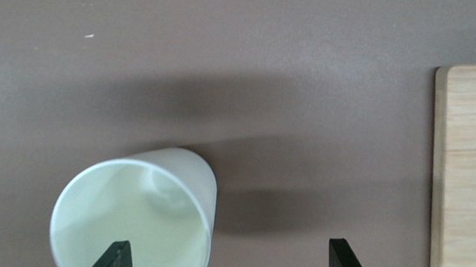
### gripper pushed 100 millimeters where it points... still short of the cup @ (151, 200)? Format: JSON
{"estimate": false}

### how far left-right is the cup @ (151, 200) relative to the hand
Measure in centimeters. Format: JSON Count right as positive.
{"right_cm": -5.9}

